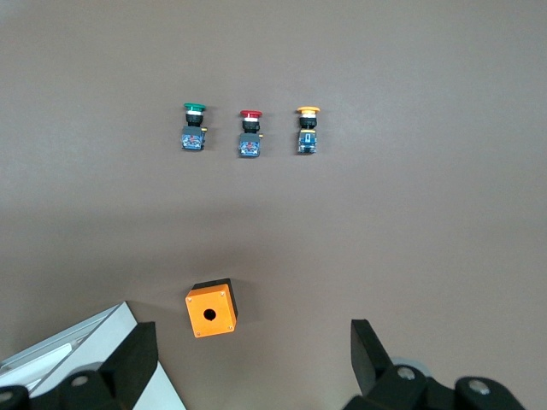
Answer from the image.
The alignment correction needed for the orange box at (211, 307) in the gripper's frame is 9.8 centimetres to the left and 16.5 centimetres down.
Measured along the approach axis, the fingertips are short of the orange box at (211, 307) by 40.1 centimetres.
